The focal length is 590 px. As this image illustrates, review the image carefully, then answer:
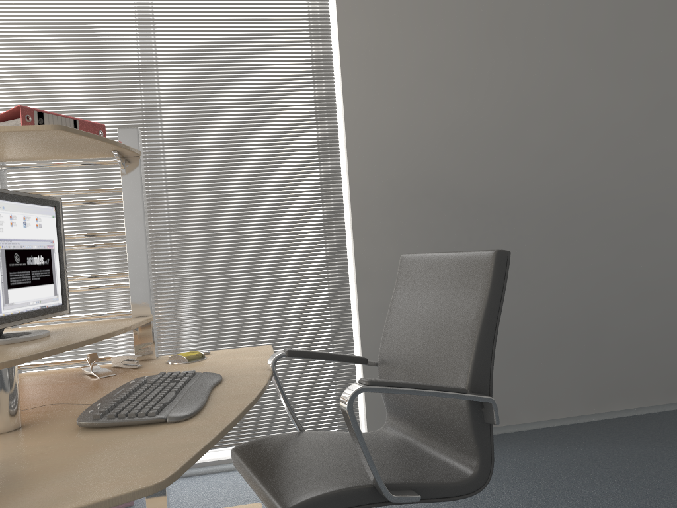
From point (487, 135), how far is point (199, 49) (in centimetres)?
161

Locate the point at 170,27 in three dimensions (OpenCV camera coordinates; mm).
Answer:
(-864, -1163, 3012)

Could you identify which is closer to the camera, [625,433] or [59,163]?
[59,163]

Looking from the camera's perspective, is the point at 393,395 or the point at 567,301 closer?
the point at 393,395

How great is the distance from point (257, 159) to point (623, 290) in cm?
221

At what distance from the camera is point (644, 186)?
3.42 m

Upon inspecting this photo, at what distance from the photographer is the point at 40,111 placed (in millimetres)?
1702

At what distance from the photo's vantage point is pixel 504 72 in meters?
3.26

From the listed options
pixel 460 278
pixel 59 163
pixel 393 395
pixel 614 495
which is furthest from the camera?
pixel 614 495

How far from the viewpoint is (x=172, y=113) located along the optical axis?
119 inches

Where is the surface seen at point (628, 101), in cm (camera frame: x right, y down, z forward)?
(168, -88, 340)

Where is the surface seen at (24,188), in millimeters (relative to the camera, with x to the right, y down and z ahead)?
(-1544, -324, 2886)

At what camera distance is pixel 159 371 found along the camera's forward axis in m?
1.86

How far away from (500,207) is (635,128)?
3.17 ft

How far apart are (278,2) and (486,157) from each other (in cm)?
140

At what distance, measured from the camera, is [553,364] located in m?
3.31

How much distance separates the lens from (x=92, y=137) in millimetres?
1737

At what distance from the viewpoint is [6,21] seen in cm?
288

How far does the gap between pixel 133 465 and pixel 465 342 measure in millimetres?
836

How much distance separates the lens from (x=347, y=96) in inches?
122

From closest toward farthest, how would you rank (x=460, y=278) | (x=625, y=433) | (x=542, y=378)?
(x=460, y=278)
(x=625, y=433)
(x=542, y=378)

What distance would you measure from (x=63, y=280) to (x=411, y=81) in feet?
6.85

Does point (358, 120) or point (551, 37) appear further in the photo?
point (551, 37)
